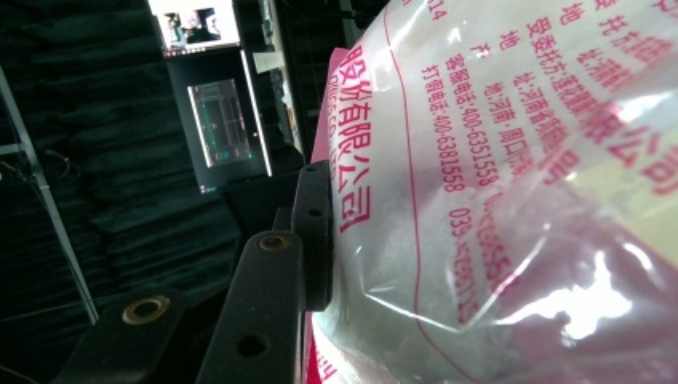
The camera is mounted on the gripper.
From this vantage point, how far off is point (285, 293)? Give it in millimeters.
62 mm
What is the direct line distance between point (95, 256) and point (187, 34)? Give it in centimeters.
123.6 cm
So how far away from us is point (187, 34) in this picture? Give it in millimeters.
1550 mm
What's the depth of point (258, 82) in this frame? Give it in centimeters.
159.0 cm
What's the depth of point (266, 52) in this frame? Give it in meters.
1.354 m
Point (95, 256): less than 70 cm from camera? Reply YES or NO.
NO
